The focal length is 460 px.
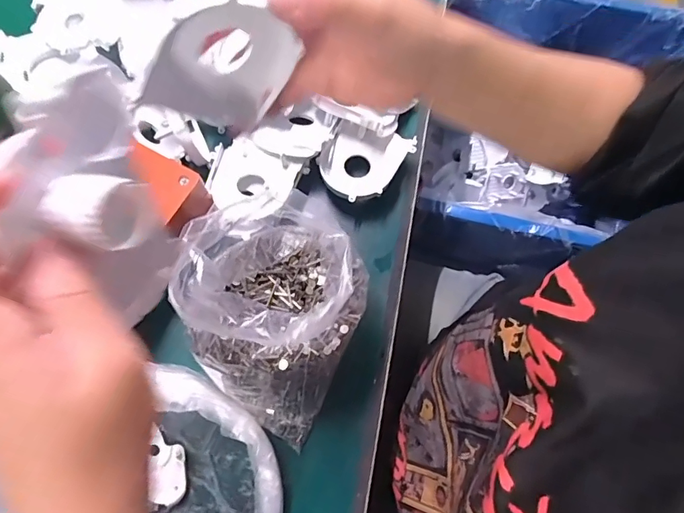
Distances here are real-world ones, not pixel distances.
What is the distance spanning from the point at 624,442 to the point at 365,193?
254 millimetres

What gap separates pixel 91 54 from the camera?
43.5 cm

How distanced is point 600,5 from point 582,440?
70.3cm

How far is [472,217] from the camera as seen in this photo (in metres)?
0.59

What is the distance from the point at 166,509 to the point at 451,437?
0.21m

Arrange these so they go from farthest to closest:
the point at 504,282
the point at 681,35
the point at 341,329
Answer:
the point at 681,35
the point at 504,282
the point at 341,329

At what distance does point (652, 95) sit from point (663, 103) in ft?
0.05

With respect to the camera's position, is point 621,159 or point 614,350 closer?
point 614,350

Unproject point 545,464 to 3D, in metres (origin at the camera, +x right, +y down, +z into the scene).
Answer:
(0.094, 0.097, 0.214)

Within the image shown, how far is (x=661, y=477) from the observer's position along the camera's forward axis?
177 millimetres

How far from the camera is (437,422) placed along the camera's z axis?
372 millimetres

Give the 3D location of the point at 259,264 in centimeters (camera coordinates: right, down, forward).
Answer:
(-5.6, 0.5, 31.3)

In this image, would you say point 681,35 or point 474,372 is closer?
point 474,372

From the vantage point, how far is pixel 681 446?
0.18 meters

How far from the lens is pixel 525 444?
0.23 m

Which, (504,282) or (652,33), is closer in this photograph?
(504,282)

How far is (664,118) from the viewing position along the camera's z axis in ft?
0.93

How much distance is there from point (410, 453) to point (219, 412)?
182 mm

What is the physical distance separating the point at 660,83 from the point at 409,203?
0.20 m

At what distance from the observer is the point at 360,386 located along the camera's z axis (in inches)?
14.26

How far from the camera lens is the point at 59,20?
0.43 m

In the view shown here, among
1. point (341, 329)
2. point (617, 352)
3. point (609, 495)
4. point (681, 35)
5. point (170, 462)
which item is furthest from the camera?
point (681, 35)

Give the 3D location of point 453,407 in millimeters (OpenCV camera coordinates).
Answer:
(85, 114, 350)
